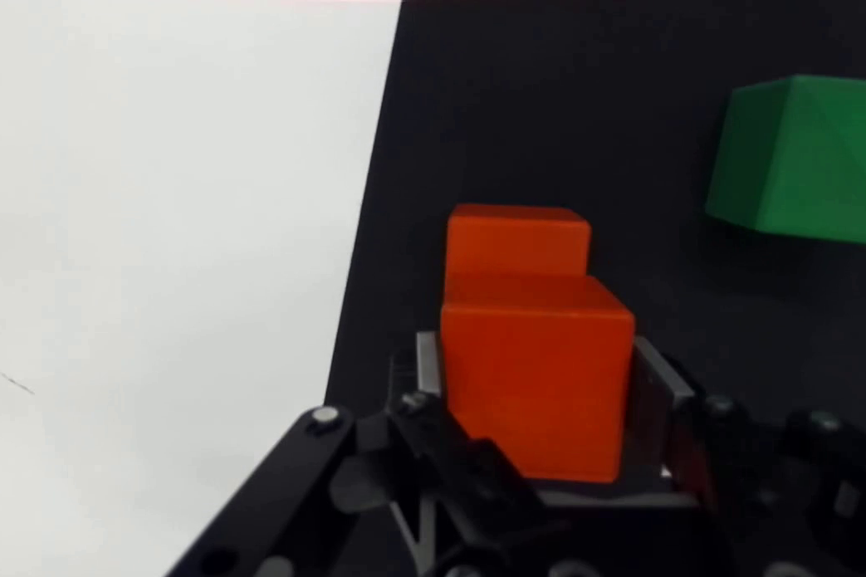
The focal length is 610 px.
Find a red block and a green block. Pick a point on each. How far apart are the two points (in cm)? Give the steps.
Red block: at (534, 399), depth ≈ 16.8 cm
Green block: at (851, 158), depth ≈ 19.2 cm
Offset in the image plane ≈ 12.7 cm
Depth offset = 19.2 - 16.8 = 2.4 cm
Straight-line distance = √(offset in the image plane² + depth offset²) = √(12.7² + 2.4²) = 12.9 cm
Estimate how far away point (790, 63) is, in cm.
23.9
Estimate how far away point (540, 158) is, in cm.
25.9
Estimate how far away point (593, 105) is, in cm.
25.1
